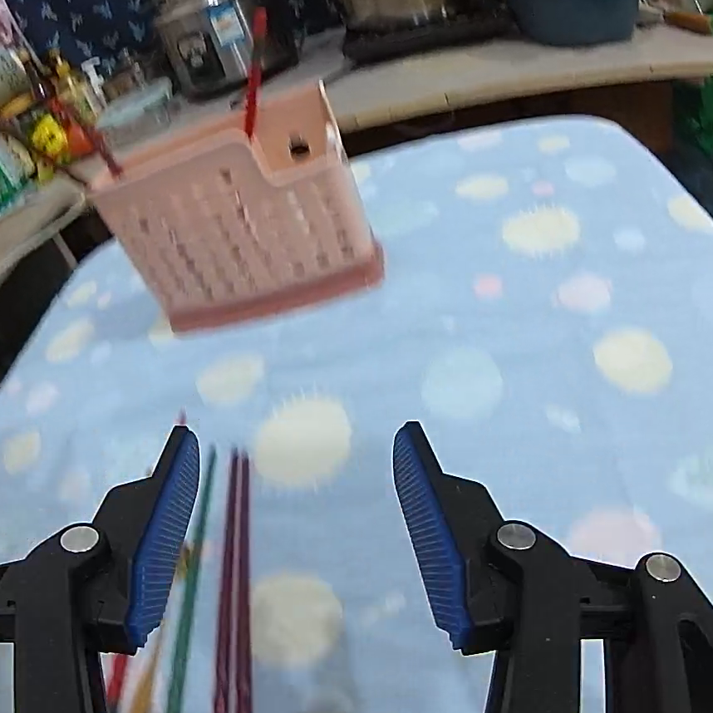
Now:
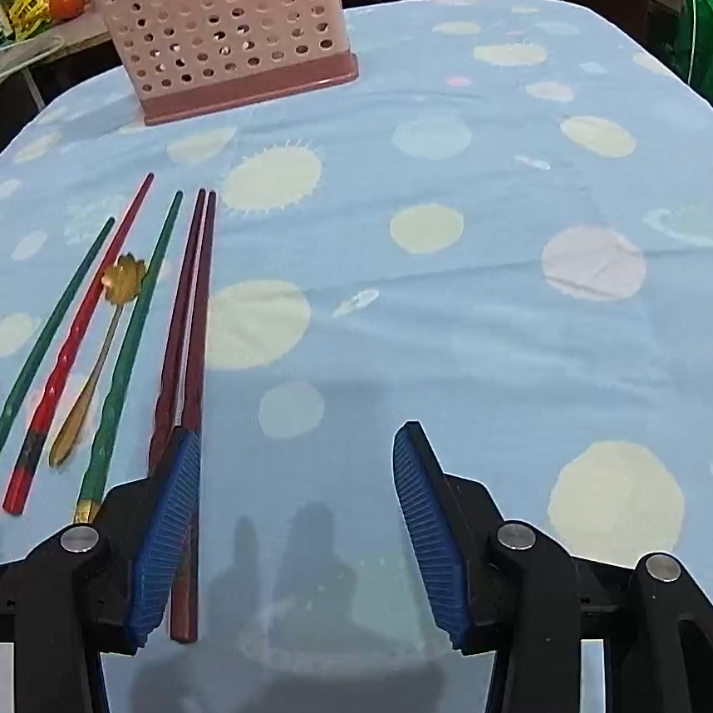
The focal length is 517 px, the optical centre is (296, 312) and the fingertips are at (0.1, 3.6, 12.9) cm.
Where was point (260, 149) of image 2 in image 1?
[288, 395]
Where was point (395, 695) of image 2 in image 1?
out of view
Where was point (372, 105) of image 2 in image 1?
[399, 336]
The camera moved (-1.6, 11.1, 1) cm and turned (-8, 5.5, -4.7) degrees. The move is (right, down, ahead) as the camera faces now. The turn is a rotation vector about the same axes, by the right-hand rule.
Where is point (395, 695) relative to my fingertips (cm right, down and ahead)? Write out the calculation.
Match in image 1: out of view, so can't triangulate
Estimated depth ≈ 11.2 cm
Right of the camera ≈ 2.7 cm
Down from the camera ≈ 10.6 cm
From the fingertips = (right, down, depth) − fingertips = (2.7, 10.6, 11.2) − (0.1, 3.6, 12.9) = (2.6, 7.0, -1.7) cm
Between the fingers? no
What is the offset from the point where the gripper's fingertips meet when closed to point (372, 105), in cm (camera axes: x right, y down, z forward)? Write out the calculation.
Match in image 1: (399, 336)
Lens distortion: too large to triangulate
Estimated depth ≈ 32.7 cm
Right of the camera ≈ 5.2 cm
Down from the camera ≈ -14.0 cm
From the fingertips = (right, down, depth) − fingertips = (5.2, -14.0, 32.7) − (0.1, 3.6, 12.9) = (5.1, -17.6, 19.8) cm
Between the fingers? no
